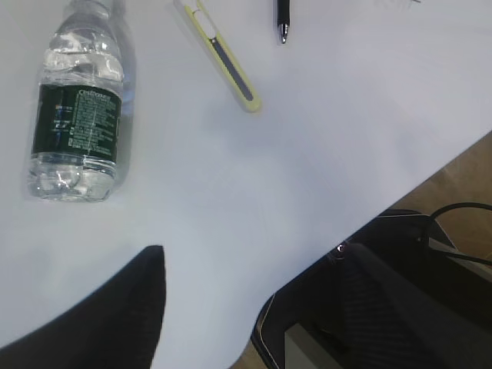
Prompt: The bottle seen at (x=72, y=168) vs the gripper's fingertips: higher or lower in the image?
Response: In the image, the bottle seen at (x=72, y=168) appears higher than the gripper's fingertips.

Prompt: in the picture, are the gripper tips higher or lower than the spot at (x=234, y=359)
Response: In the picture, the gripper tips appear higher than the spot at (x=234, y=359).

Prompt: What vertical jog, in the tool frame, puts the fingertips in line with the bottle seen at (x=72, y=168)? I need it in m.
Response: You'd move 0.022 metres down.

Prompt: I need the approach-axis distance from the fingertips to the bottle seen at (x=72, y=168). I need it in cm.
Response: 15.2 centimetres forward.

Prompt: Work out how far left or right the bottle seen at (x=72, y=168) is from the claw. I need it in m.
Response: Maybe 0.127 metres left.

